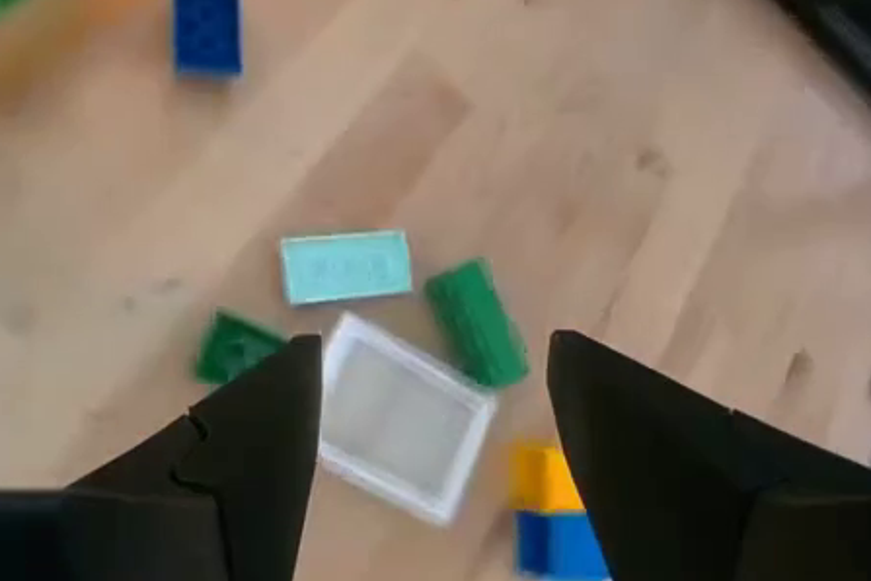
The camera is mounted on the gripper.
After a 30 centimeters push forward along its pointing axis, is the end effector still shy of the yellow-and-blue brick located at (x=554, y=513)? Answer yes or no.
No

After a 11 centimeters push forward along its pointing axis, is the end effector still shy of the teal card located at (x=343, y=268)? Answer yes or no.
Yes

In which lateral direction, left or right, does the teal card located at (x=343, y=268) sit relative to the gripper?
Left

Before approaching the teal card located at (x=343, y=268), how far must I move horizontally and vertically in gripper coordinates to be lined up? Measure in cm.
Left 2.5 centimeters / down 6.3 centimeters

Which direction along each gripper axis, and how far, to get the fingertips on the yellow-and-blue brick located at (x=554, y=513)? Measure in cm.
Right 7.6 centimeters / down 16.9 centimeters / forward 14.2 centimeters

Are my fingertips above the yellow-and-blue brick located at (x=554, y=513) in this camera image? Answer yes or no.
Yes

